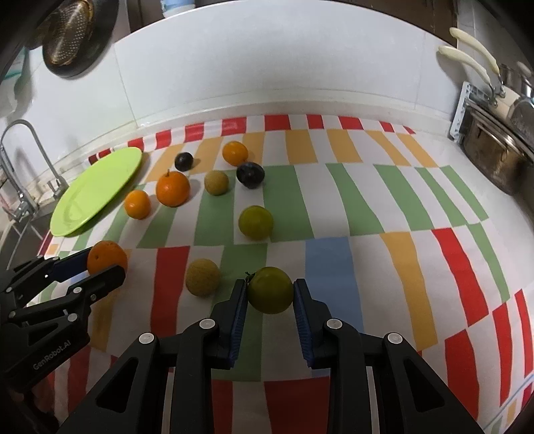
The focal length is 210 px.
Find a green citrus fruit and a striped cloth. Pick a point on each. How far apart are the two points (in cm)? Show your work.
Green citrus fruit: at (270, 289), depth ~ 10.7 cm
Striped cloth: at (367, 214), depth ~ 18.6 cm
Offset in the image plane ~ 10.7 cm
Depth offset = 18.6 - 10.7 = 7.9 cm
Distance = sqrt(offset in the image plane**2 + depth offset**2) = sqrt(10.7**2 + 7.9**2) = 13.3 cm
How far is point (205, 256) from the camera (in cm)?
16.8
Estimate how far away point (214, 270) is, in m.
0.14
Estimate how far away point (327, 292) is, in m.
0.14
